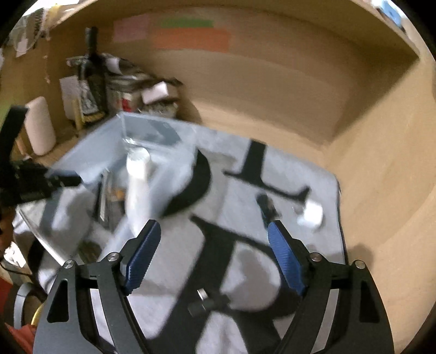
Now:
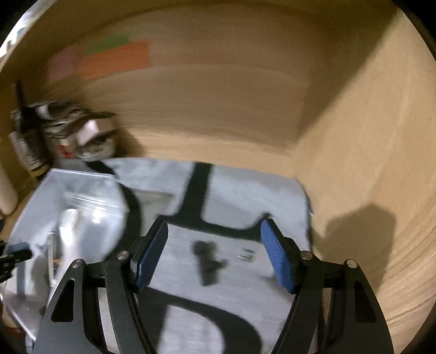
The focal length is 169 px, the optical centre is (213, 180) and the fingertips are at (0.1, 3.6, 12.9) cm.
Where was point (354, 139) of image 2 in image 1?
[376, 142]
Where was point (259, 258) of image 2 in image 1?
[304, 215]
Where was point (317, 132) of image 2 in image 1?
[349, 135]
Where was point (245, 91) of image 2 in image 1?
[299, 91]
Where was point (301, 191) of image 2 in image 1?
[333, 177]
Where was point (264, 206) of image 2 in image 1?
[306, 181]
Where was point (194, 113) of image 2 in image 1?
[256, 100]
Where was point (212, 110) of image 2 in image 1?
[272, 100]
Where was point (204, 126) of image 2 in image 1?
[263, 112]
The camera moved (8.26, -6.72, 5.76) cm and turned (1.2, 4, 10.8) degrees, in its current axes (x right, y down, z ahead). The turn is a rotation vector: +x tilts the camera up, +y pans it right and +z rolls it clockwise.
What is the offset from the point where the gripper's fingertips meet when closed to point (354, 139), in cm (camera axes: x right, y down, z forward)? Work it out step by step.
In image 1: (376, 142)
Lens distortion: too large to triangulate
Depth ~ 14.0 cm
Right of the camera ~ 16.3 cm
Down from the camera ~ -4.8 cm
From the fingertips = (right, down, depth) - fingertips = (16.3, -4.8, 14.0) - (0.1, 3.6, 12.9) = (16.2, -8.4, 1.1) cm
Would the fingertips close on that exact spot? no
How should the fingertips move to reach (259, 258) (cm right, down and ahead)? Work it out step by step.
In image 1: (304, 215)
Lens distortion: too large to triangulate
Depth ~ 20.8 cm
Right of the camera ~ 6.3 cm
Down from the camera ~ 10.6 cm
From the fingertips = (right, down, depth) - fingertips = (6.3, 10.6, 20.8) - (0.1, 3.6, 12.9) = (6.2, 7.0, 7.9) cm
Would the fingertips close on that exact spot? no
